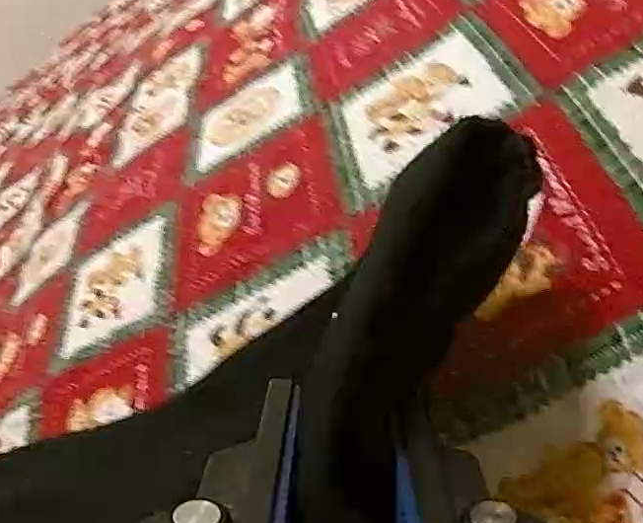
The spot at pixel (299, 4) vs the spot at pixel (320, 136): is the first one nearer the camera? Reply YES or NO.
NO

From the camera's point of view, is the spot at pixel (110, 294) or the spot at pixel (57, 212) farther away?
The spot at pixel (57, 212) lies farther out.

Please tell me the depth of the spot at pixel (269, 460) as seen from the camera. Use cm. No need to be exact.
That's 9 cm.

